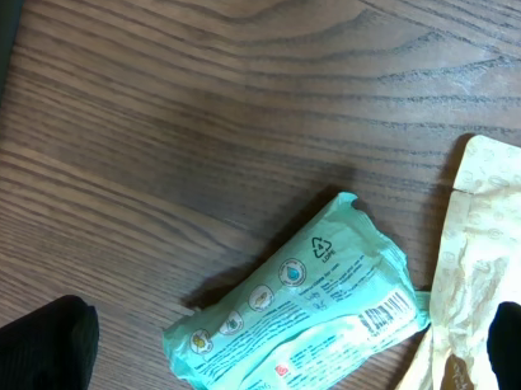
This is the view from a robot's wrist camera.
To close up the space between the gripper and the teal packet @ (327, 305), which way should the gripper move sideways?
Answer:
right
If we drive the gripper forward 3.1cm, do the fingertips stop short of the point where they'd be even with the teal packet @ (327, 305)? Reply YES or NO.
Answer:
YES
